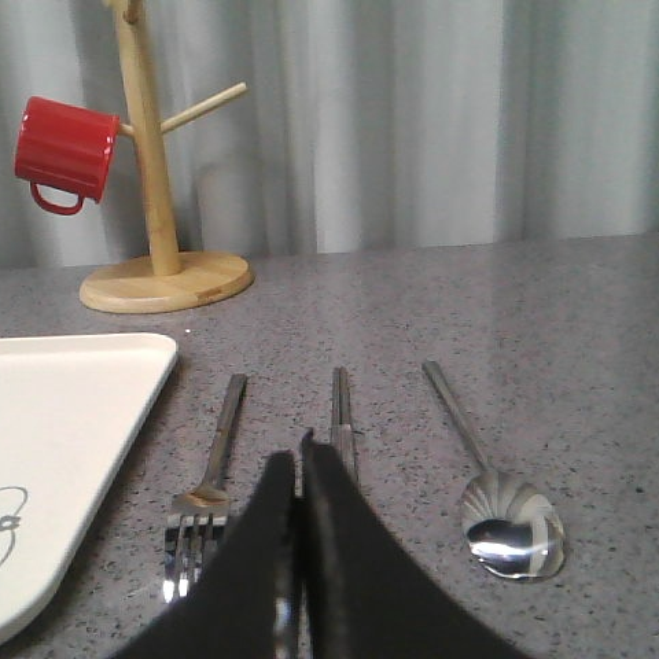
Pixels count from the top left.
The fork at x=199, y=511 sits 155 mm from the gripper's fingertips.
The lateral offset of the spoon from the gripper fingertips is 79 mm to the right.
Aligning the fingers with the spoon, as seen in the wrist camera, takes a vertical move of 93 mm down.
